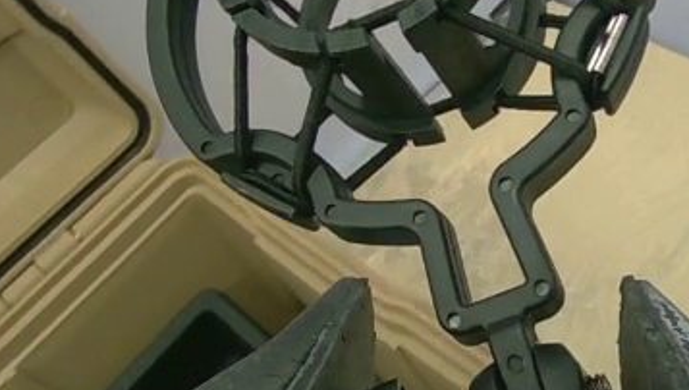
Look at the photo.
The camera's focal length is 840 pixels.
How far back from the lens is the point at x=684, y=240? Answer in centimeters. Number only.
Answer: 44.7
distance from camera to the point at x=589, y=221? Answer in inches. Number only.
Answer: 19.2
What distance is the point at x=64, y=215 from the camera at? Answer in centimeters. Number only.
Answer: 40.3
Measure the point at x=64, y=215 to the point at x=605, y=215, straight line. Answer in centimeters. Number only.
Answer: 28.9
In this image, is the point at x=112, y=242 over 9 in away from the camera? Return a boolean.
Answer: true
